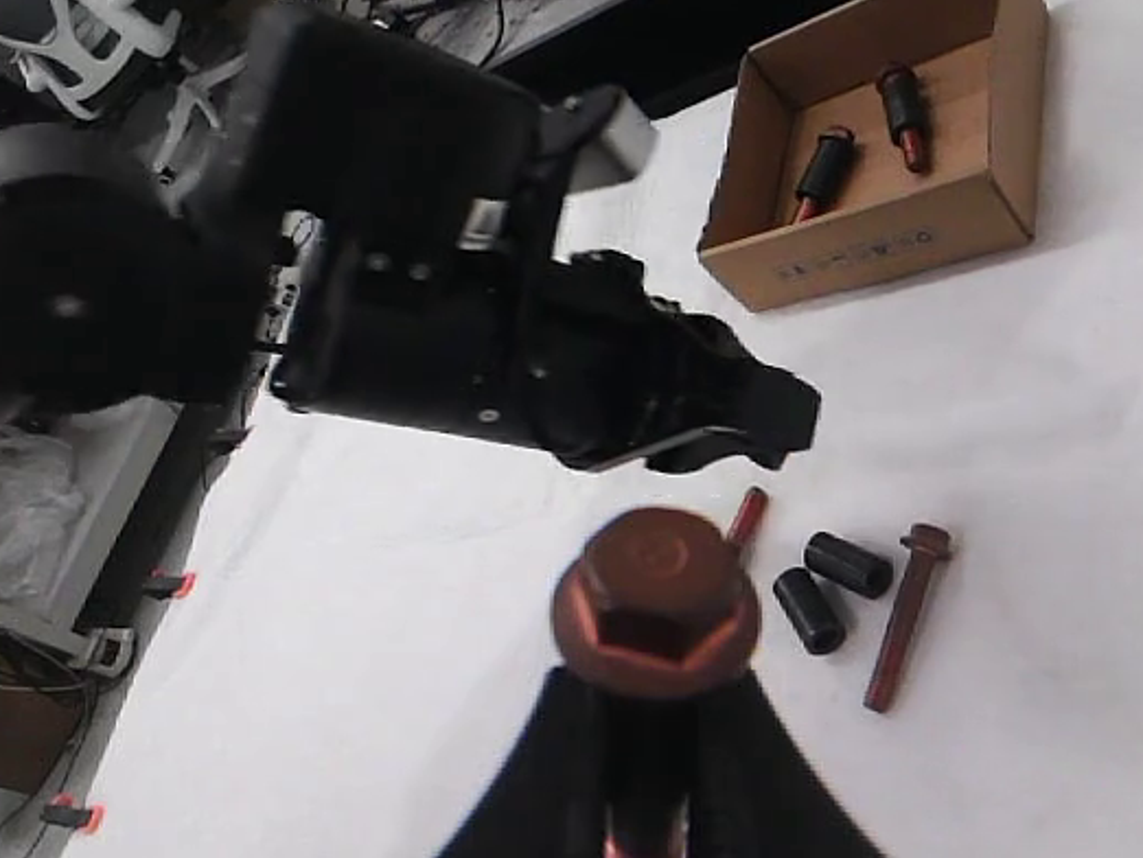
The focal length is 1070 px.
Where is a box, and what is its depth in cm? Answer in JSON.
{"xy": [966, 20], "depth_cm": 55.8}
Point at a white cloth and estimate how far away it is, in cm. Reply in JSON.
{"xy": [1098, 771], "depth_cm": 35.6}
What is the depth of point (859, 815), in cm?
39.9
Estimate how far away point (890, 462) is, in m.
0.470
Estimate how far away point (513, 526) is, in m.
0.610
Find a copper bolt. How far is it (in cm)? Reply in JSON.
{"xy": [927, 541], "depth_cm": 42.8}
